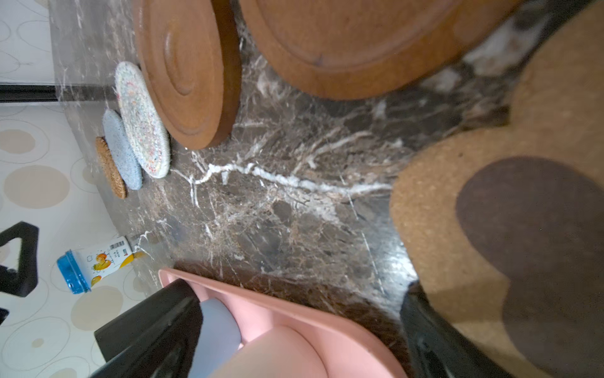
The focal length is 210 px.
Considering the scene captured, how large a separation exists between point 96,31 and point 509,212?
0.38m

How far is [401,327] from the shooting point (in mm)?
102

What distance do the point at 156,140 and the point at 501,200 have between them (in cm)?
24.6

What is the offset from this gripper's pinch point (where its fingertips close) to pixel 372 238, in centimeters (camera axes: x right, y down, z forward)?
(3.4, -2.8, 0.4)

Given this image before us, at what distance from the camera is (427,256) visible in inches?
3.08

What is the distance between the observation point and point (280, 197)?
0.13 metres

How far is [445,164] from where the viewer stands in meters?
0.07

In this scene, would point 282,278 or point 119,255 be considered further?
point 119,255

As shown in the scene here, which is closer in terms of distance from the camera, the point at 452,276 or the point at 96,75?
the point at 452,276

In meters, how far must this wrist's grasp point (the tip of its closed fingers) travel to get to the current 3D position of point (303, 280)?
0.04

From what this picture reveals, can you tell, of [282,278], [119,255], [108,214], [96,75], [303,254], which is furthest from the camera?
[108,214]

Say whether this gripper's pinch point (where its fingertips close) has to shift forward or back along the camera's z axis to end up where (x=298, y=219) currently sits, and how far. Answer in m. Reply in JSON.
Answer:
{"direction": "forward", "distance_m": 0.030}

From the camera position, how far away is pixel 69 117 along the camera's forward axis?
1.650 ft

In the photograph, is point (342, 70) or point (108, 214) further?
point (108, 214)

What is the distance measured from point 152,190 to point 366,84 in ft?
1.00

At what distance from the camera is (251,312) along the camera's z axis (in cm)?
19.5

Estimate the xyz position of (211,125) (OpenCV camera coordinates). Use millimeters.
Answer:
(-56, -36, 131)

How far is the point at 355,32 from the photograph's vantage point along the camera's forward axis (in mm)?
69

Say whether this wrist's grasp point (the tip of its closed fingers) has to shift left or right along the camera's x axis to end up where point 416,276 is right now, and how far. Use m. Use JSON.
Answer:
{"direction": "right", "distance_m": 0.050}

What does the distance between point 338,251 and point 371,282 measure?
0.02m

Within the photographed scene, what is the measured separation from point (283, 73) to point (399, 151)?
0.06 meters

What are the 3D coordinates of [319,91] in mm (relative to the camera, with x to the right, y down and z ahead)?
(7, -34, 81)

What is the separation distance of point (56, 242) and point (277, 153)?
2.533 feet

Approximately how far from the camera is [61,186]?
0.57 m

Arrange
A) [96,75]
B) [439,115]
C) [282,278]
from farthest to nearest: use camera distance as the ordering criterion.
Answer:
[96,75], [282,278], [439,115]

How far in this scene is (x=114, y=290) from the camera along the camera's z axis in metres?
0.62

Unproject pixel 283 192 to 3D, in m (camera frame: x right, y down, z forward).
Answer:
(-0.011, 0.003, 0.125)
